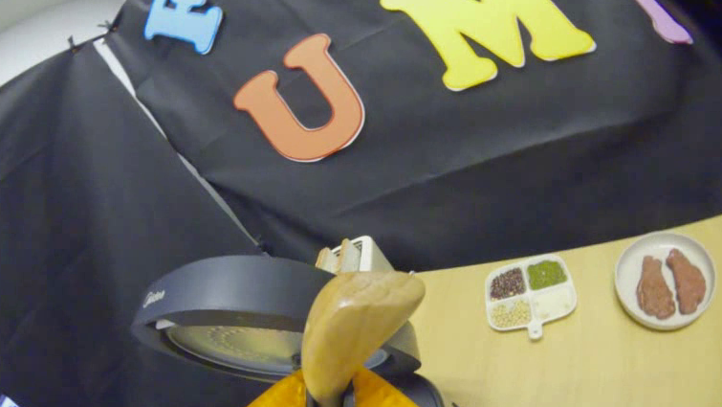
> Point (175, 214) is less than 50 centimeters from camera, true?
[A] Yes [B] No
[B] No
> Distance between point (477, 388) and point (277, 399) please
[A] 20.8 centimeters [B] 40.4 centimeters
[B] 40.4 centimeters
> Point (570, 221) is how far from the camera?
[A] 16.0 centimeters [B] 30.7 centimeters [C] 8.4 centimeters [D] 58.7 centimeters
[D] 58.7 centimeters
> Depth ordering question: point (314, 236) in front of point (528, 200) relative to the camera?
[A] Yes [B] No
[B] No
